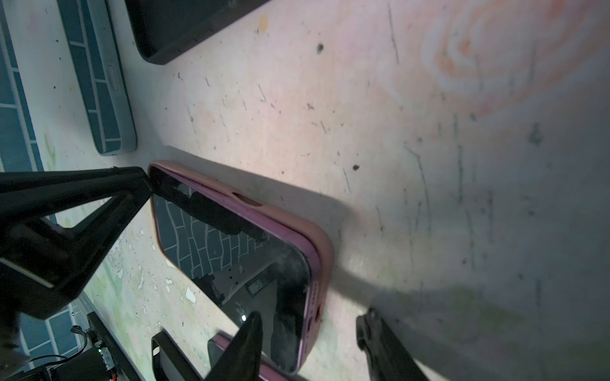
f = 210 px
Operator: What lateral direction should the gripper take to approach the pink-rimmed phone at (255, 256)?
Robot: left
Operator: If the pink-rimmed phone at (255, 256) marks the destination, how far should the pink phone case at (293, 229) travel left/right, up/down and forward/back as the camera sees it?
Robot: 2.0 cm to the left, 1.4 cm down, 0.9 cm forward
